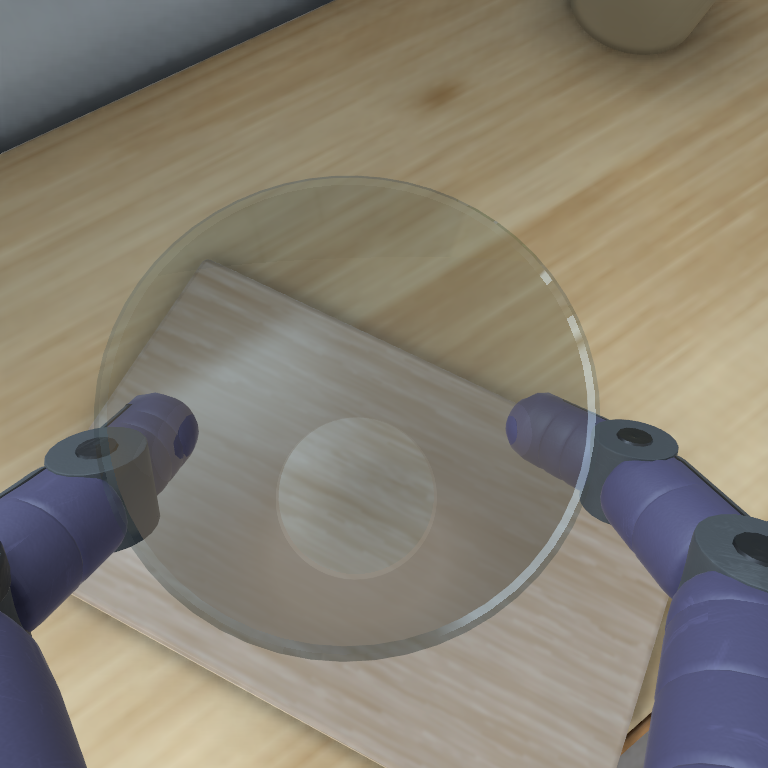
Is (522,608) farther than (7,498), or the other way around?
(522,608)

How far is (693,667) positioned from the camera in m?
0.070

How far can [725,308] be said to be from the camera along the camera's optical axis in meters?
0.310

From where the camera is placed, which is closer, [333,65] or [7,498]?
[7,498]

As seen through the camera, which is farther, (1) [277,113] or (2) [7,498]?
(1) [277,113]

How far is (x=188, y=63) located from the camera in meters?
0.362

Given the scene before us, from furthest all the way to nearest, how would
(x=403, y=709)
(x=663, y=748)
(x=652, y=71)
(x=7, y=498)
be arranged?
(x=652, y=71) → (x=403, y=709) → (x=7, y=498) → (x=663, y=748)

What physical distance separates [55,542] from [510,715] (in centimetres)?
20.4

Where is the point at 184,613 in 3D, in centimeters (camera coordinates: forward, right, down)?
(23.8, -8.1, 9.3)

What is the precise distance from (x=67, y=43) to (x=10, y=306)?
5.64 inches

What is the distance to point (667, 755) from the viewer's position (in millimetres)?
61

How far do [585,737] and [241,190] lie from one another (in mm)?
303

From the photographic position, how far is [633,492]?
104 mm

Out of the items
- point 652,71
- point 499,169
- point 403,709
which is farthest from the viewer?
point 652,71

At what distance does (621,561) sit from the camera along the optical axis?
9.93 inches

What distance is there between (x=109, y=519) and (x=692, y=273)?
1.029 feet

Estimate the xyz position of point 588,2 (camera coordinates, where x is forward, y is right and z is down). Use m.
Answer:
(0.353, 0.122, -0.228)

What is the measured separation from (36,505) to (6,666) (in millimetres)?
31

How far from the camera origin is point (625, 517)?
0.343 feet

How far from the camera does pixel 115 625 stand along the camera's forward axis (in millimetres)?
248

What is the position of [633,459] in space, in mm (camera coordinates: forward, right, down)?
(110, 46, 14)

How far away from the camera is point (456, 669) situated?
9.29 inches
